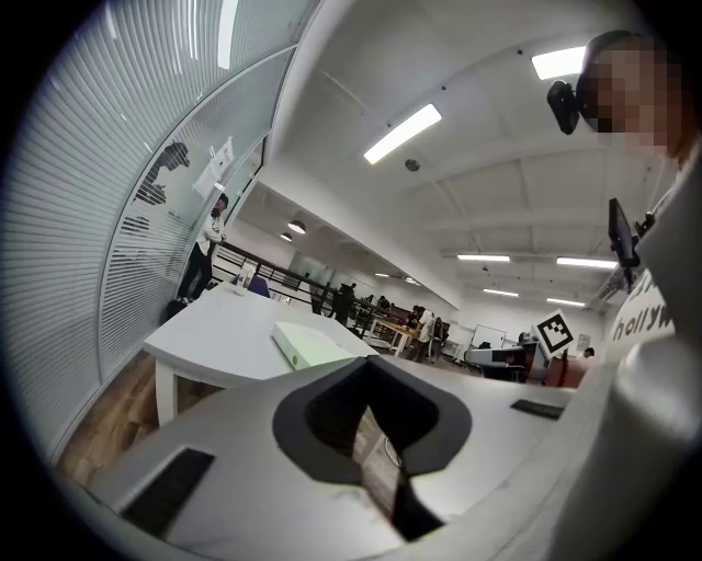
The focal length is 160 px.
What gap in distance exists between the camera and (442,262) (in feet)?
17.382

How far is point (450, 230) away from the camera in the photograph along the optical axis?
12.941ft

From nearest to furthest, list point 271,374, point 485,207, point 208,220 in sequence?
point 271,374
point 208,220
point 485,207

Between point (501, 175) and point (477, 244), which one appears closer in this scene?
point (501, 175)

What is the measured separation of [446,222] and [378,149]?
274.6 cm

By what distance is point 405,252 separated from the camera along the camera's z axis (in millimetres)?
4197

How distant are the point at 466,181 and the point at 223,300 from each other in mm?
3686

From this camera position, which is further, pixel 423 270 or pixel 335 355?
pixel 423 270

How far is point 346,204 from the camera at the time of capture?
10.260 feet

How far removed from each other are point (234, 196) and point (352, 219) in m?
2.120

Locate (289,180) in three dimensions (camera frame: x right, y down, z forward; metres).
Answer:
(-1.207, -1.641, 2.453)

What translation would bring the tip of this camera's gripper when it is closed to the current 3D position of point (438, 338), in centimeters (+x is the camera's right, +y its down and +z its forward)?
(158.7, 120.7, 299.7)

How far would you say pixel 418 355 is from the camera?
3276mm

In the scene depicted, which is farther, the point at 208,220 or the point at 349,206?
the point at 349,206

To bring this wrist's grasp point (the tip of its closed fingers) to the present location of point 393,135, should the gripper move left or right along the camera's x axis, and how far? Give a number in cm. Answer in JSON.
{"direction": "right", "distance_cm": 35.1}

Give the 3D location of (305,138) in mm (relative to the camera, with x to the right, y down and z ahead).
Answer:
(-1026, -2593, 2489)

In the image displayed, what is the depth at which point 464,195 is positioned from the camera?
2.786 metres

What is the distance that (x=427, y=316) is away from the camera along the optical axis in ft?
10.521

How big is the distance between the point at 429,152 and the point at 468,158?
2.147ft

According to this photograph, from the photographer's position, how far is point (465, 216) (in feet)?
10.759

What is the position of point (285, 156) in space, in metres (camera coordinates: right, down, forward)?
(-1.287, -2.090, 2.352)

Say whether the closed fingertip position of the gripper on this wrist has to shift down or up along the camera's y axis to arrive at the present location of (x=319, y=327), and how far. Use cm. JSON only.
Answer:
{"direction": "down", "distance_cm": 28.3}

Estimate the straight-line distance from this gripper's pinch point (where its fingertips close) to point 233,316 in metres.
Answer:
0.745

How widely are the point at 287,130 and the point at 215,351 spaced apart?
2822mm

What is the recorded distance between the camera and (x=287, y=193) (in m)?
2.472

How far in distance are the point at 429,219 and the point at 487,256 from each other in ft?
5.513

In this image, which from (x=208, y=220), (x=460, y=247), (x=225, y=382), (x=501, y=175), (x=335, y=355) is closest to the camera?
(x=225, y=382)
